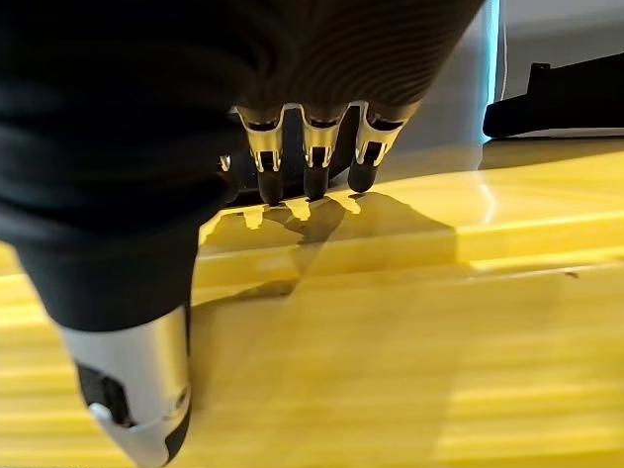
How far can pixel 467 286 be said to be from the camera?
97mm

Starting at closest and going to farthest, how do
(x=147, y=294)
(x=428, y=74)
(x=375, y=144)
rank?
(x=147, y=294) → (x=428, y=74) → (x=375, y=144)

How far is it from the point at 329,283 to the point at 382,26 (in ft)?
0.225

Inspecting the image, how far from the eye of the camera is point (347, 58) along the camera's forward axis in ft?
0.235

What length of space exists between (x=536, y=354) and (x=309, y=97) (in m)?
0.096

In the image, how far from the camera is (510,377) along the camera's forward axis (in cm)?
9.1

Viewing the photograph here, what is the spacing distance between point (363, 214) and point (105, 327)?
0.102m

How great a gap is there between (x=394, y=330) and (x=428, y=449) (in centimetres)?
3.4

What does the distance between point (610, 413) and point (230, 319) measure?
11.3 centimetres

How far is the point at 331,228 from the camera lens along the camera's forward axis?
12.0 centimetres

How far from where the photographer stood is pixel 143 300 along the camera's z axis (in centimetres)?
6.2

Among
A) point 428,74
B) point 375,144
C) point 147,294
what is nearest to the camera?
point 147,294

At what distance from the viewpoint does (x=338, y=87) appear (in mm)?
80

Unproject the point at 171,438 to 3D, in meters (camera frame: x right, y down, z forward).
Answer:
(-0.039, 0.058, 0.083)

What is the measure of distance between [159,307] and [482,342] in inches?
3.51

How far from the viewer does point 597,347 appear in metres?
0.090

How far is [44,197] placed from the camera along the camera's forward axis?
0.046 meters

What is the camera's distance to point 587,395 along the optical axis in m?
0.088

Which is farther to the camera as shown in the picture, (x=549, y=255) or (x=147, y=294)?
(x=549, y=255)

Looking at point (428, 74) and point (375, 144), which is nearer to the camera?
point (428, 74)

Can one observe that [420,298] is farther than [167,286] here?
Yes

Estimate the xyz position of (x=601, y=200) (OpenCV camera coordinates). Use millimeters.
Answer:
(98, -11, 110)

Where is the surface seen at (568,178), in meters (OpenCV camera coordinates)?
(0.110, -0.024, 0.140)
